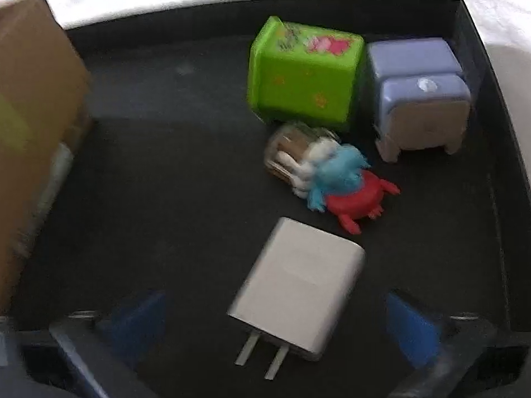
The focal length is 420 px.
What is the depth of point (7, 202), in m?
0.162
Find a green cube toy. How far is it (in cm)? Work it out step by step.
Pixel: (302, 71)
Edges: (249, 64), (355, 85)
Apparent span = √((355 - 249)² + (85 - 64)²) = 108 px
Actual span ≈ 4.8 cm
Depth = focal length · actual span / apparent span = 420 · 4.8 / 108 = 18.7 cm
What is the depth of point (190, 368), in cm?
14.2
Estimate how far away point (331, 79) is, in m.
0.175
